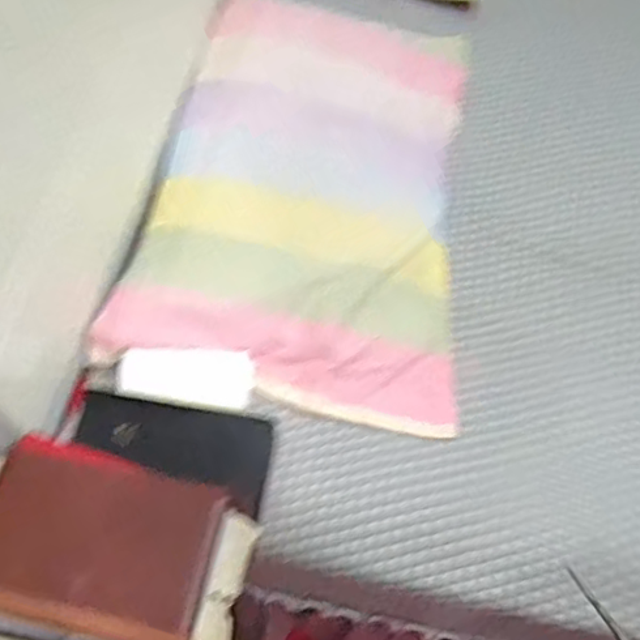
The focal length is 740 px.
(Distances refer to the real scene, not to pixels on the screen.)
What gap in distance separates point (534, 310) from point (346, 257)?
0.268 metres

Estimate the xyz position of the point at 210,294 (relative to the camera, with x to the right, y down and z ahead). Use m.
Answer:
(-0.128, -0.029, 0.862)

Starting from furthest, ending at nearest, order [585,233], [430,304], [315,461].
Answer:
[585,233]
[430,304]
[315,461]

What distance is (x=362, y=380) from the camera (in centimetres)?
87.8

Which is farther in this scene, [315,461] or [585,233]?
[585,233]

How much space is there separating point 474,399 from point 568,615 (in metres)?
0.259

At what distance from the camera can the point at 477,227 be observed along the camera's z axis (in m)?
1.020

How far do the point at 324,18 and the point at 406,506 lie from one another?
699 millimetres

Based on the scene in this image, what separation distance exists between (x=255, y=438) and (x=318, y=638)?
444 mm

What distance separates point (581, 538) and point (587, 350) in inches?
9.90

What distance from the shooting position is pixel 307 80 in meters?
1.036

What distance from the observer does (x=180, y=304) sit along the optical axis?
86.0cm

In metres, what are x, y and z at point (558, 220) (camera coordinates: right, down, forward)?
(0.331, -0.138, 1.046)

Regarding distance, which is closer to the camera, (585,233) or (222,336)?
(222,336)

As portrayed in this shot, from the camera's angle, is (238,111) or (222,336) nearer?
(222,336)

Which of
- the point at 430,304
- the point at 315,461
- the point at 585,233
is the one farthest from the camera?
the point at 585,233

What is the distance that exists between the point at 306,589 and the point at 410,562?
0.562 feet

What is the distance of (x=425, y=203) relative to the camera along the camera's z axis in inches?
40.09

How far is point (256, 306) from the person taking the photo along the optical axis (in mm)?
861

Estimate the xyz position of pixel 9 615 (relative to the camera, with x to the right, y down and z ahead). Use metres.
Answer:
(-0.270, 0.257, 0.621)

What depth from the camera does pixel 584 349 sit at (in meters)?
0.952

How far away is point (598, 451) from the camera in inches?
34.06

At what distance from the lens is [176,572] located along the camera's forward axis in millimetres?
636
